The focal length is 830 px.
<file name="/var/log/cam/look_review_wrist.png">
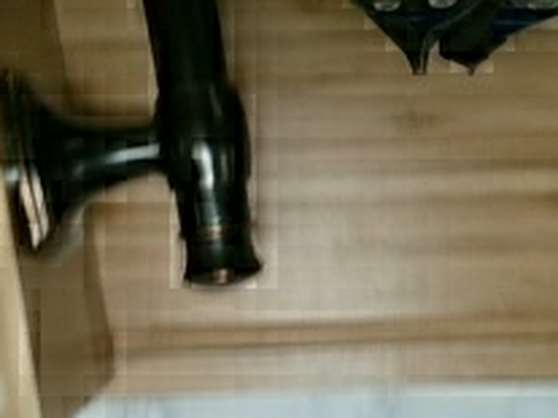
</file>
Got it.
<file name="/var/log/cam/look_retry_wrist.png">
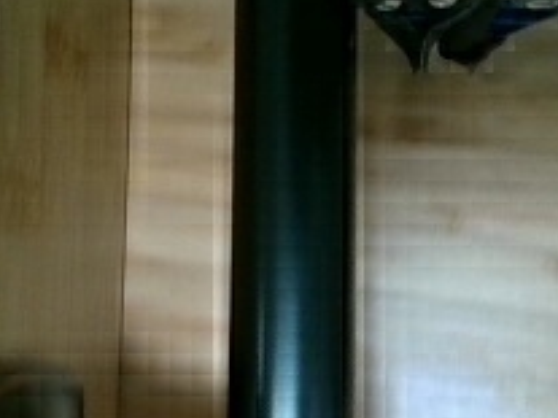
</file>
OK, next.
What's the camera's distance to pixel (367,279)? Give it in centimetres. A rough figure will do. 20
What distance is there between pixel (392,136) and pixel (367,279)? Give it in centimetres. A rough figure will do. 4
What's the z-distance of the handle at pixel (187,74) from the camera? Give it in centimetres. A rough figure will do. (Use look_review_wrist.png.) 24
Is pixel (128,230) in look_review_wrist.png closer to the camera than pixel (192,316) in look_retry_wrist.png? No
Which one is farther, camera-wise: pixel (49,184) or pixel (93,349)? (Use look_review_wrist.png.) pixel (93,349)
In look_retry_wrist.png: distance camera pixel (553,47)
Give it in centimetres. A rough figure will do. 20
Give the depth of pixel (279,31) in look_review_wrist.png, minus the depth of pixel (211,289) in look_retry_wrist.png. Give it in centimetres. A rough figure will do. 10
